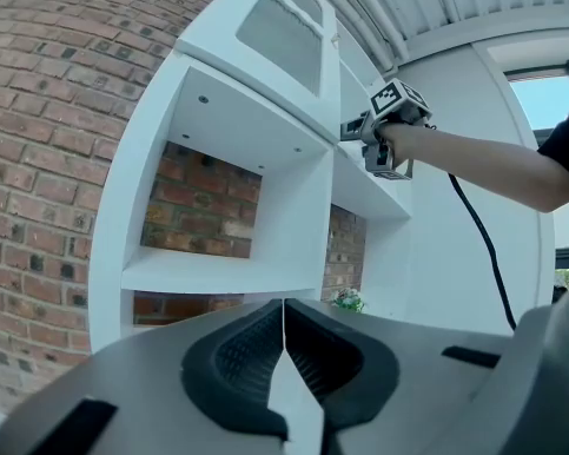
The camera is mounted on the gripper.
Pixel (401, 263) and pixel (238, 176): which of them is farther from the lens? Pixel (401, 263).
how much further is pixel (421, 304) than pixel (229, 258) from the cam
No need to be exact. 27 cm.
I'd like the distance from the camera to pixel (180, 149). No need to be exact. 40 cm.
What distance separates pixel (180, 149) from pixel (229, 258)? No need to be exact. 31 cm.
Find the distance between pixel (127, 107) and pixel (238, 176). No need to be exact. 36 cm.
